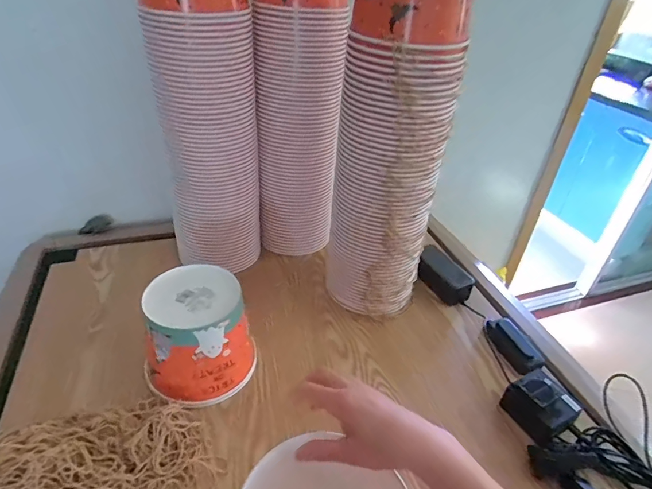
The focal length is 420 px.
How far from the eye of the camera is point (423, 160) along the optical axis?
585 millimetres

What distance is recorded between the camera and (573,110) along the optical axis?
1.344 meters

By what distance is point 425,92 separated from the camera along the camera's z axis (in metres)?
0.538

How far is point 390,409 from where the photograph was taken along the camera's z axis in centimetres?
37.5

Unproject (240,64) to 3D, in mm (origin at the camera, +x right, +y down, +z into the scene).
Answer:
(-134, -283, 662)

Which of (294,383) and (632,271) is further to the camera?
(632,271)

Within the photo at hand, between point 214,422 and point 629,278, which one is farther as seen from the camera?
point 629,278

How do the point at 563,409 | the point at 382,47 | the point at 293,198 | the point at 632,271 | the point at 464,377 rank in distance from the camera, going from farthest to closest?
the point at 632,271 → the point at 293,198 → the point at 464,377 → the point at 563,409 → the point at 382,47

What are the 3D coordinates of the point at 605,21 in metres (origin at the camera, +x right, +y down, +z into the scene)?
(0.831, -0.662, 1.252)

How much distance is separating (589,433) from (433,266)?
1.146 ft

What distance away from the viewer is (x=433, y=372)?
70.2cm

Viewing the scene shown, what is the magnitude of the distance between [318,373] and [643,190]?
2276mm

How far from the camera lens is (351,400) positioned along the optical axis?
0.381m

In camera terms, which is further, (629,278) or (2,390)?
(629,278)

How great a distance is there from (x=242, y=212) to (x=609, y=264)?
7.177ft

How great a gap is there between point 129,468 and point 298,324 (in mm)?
325

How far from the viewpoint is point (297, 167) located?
0.807 metres

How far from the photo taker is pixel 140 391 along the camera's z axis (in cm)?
60.4

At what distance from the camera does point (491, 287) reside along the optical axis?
875 millimetres

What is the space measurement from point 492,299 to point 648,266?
77.94 inches

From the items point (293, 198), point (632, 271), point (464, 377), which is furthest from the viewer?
point (632, 271)

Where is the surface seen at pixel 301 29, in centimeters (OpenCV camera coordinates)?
(-4.0, -35.0, 68.7)

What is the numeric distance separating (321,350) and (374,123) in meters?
0.369
